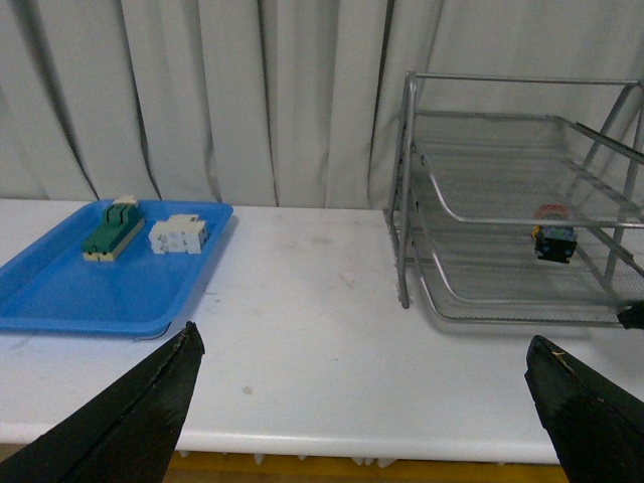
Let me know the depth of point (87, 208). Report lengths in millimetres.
Looks like 690 mm.

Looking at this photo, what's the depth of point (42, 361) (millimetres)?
About 429 mm.

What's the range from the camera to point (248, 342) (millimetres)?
It's roughly 460 mm from the lens.

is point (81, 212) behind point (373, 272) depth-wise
yes

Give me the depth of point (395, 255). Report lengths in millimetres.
Close to 620 mm.

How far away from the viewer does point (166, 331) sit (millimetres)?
Approximately 470 mm.

